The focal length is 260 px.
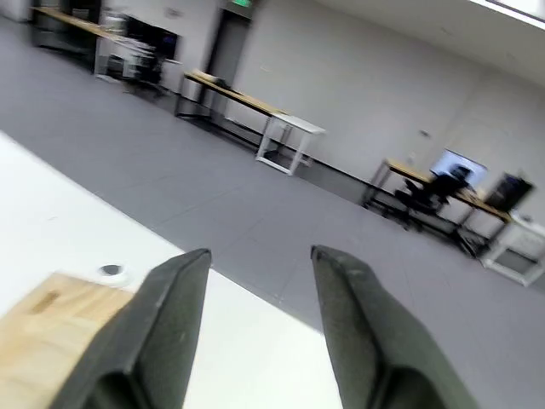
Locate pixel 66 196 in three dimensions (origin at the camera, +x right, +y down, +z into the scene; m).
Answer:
(-0.403, -0.056, 0.514)

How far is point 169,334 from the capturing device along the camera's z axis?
0.212 feet

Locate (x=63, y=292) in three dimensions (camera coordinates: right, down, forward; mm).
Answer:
(-268, 89, 337)

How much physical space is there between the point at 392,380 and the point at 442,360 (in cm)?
1.2

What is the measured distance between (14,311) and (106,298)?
9.4 centimetres

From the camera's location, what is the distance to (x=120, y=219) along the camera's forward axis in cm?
51.1

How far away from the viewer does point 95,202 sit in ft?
1.725

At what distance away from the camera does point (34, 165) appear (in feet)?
1.824

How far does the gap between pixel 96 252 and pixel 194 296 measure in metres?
0.432

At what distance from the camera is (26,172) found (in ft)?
1.748

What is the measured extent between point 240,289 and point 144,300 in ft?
1.350

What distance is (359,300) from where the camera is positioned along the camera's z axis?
0.063 meters

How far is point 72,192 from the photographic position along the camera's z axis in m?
0.530

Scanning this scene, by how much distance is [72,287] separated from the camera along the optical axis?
348mm

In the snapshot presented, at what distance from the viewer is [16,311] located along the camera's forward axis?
290mm

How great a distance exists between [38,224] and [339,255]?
543 mm

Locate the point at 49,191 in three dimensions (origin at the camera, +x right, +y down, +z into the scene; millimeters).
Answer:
(-433, -66, 510)
